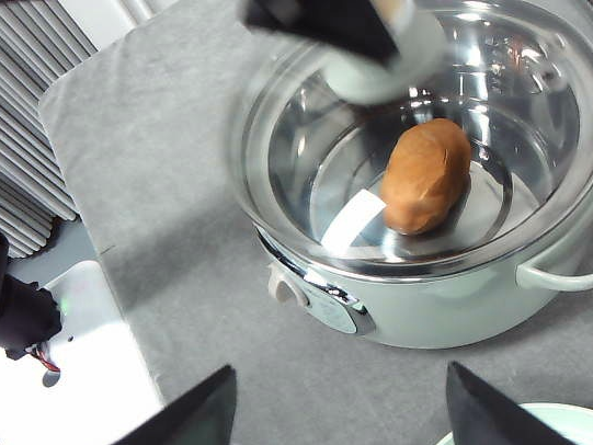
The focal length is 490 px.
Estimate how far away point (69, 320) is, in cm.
49.4
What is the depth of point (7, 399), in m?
0.468
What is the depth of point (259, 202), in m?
0.333
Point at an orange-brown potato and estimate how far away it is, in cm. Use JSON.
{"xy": [425, 178], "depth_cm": 34.0}
